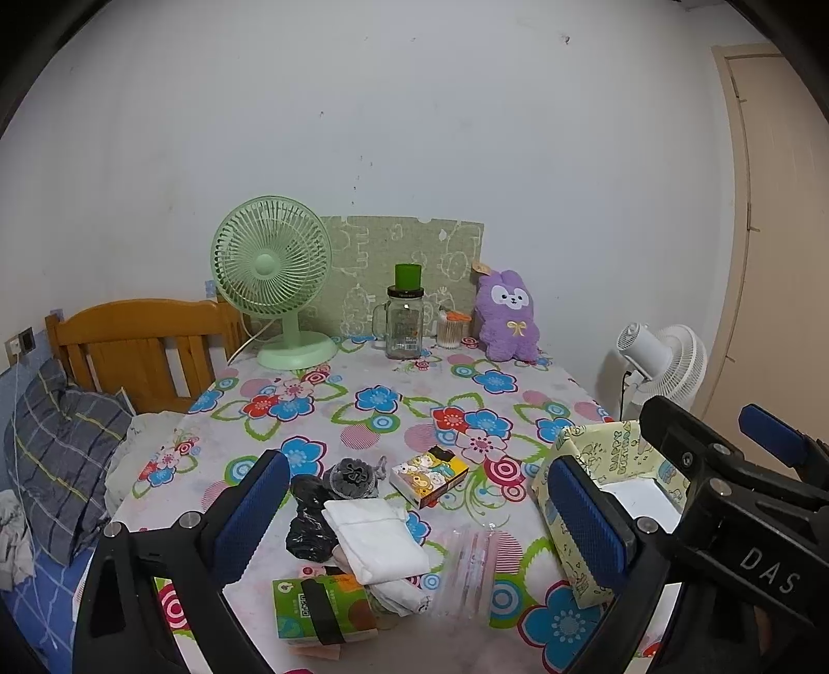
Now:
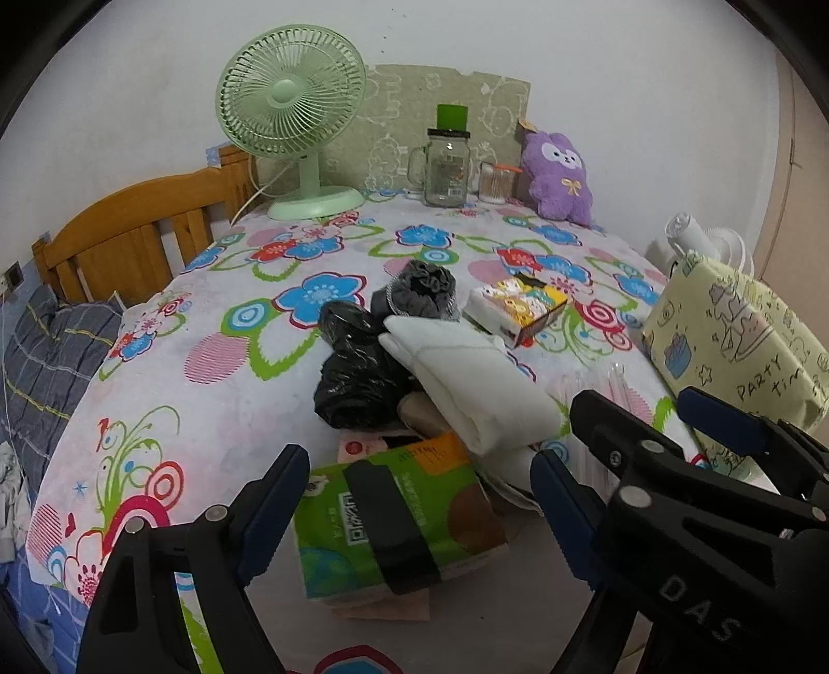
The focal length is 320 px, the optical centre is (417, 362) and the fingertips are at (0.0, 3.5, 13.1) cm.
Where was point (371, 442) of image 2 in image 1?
[317, 568]
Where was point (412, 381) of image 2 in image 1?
[337, 539]
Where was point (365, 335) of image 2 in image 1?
[314, 509]
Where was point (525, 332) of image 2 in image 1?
[427, 499]
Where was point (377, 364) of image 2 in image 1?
[320, 526]
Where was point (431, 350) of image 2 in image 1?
[347, 525]
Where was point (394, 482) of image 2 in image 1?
[325, 593]
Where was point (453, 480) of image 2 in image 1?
[353, 596]
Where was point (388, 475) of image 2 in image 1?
[323, 589]
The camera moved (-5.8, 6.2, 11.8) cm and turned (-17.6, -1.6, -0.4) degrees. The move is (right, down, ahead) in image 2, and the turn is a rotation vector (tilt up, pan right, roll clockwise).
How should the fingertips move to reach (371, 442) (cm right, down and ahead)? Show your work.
Match in image 1: (317, 568)
Lens distortion: too large to triangulate
Depth ~ 16.0 cm
Right of the camera = (x - centre x) * depth / focal length = (371 - 417) * 16.0 / 320 = -2.3 cm
Down from the camera = (y - centre y) * depth / focal length = (442 - 362) * 16.0 / 320 = 4.0 cm
From the fingertips = (right, down, depth) - fingertips = (-2.3, 4.0, 16.0) - (0.0, 3.5, 13.1) = (-2.3, 0.5, 2.9) cm
Between the fingers? no
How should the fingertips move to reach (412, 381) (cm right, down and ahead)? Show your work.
Match in image 1: (337, 539)
Lens distortion: too large to triangulate
Depth ~ 16.6 cm
Right of the camera = (x - centre x) * depth / focal length = (412 - 417) * 16.6 / 320 = -0.3 cm
Down from the camera = (y - centre y) * depth / focal length = (381 - 362) * 16.6 / 320 = 1.0 cm
From the fingertips = (right, down, depth) - fingertips = (-0.3, 1.0, 16.6) - (0.0, 3.5, 13.1) = (-0.3, -2.5, 3.5) cm
Between the fingers? no
